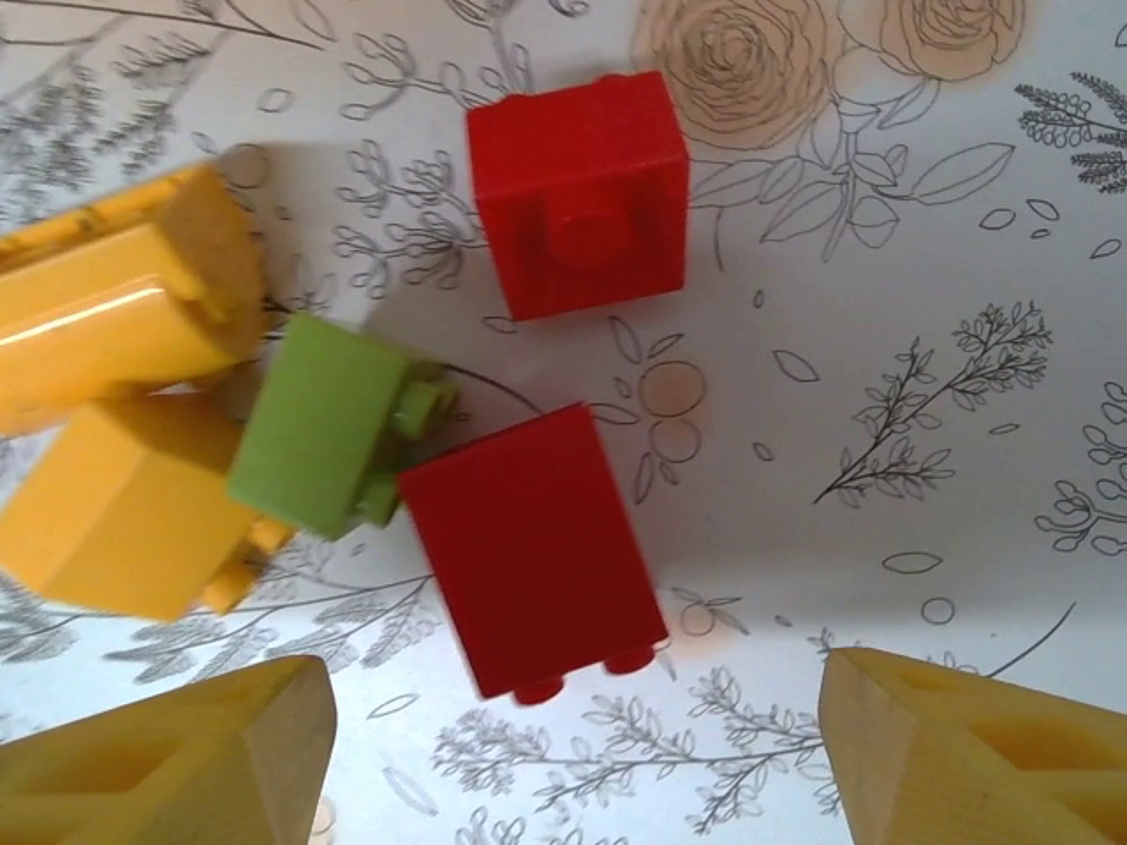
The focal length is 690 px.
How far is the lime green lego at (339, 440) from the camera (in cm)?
10.7
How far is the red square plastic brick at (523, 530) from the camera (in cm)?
10.7
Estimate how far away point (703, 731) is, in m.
0.139
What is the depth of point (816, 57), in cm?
13.0
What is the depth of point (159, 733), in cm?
7.0
